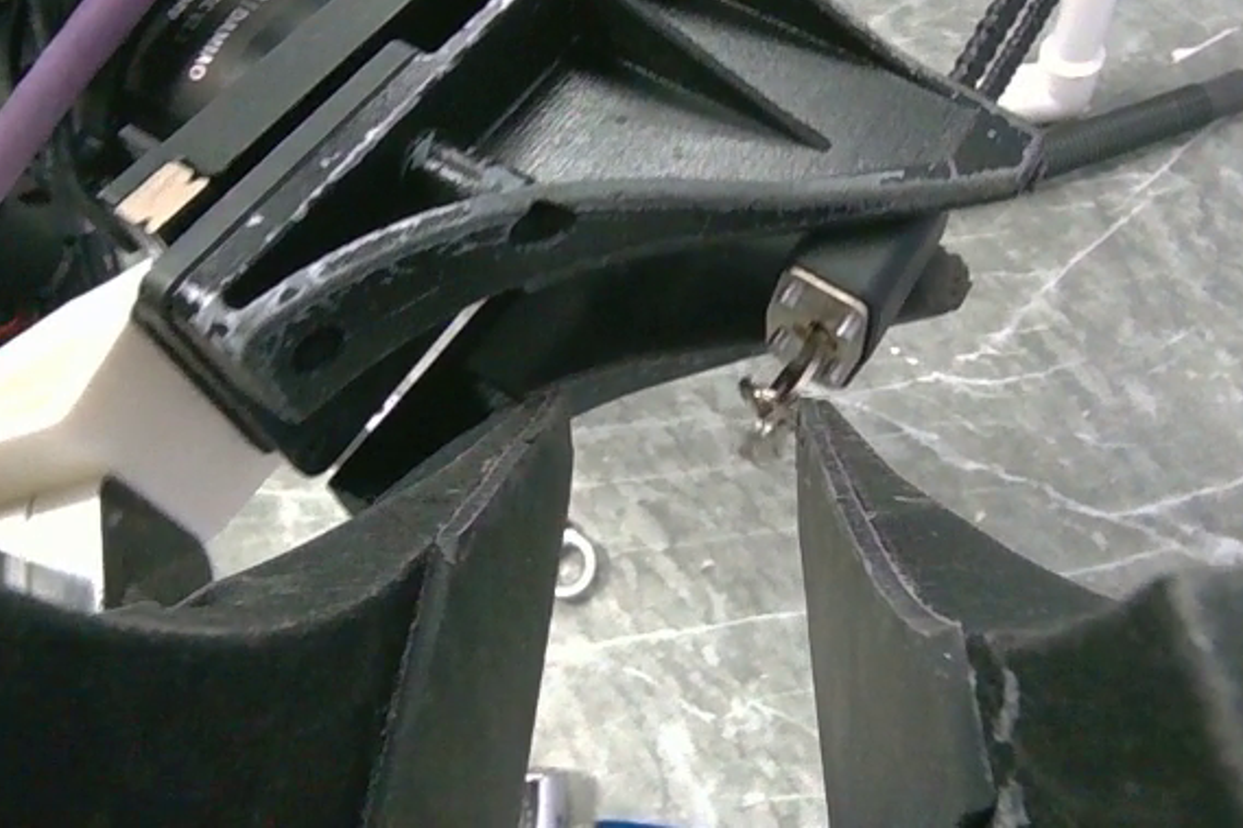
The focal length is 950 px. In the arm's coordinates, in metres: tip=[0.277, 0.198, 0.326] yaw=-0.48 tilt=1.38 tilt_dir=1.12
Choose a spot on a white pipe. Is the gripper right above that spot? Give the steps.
White pipe: at (1056, 84)
Spot straight below the gripper: (784, 684)
Offset right in the picture ≈ 0.158 m
Offset up in the picture ≈ 0.296 m
Picture right, in the arm's axes = (cos(yaw), sin(yaw)) = (cos(-0.48), sin(-0.48)) = (0.887, -0.462)
Picture up, in the arm's axes = (-sin(yaw), cos(yaw)) = (0.462, 0.887)
Move = offset right × picture right + offset up × picture up = 0.158 × (0.887, -0.462) + 0.296 × (0.462, 0.887) = (0.277, 0.190) m
Target = tip + move = (0.277, 0.198) + (0.277, 0.190) = (0.554, 0.388) m
Length of the move = √(0.277² + 0.190²) = 0.336 m
Lined up (within 0.02 m)? 0.336 ≥ 0.02, so no
